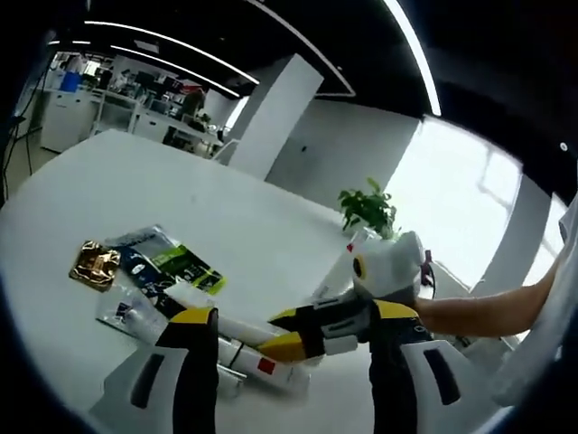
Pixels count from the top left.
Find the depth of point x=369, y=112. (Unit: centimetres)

About 273.3 cm from the camera.

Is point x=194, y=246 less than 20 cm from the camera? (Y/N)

N

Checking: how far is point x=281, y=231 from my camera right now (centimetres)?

It's 58.3 cm away.

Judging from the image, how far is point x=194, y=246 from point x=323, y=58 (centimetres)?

The distance is about 308.2 cm.

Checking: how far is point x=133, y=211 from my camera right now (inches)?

Point x=133, y=211 sits about 10.1 in away.

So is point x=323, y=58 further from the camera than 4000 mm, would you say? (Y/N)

N

